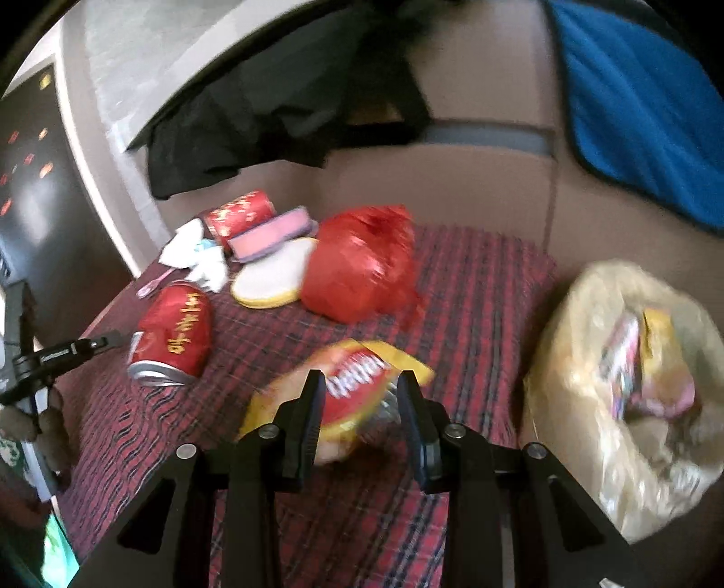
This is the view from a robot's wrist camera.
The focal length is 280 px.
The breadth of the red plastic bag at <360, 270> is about 7.8 centimetres.
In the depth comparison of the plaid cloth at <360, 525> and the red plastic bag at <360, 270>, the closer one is the plaid cloth.
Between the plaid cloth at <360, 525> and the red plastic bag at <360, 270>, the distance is 15.5 centimetres.
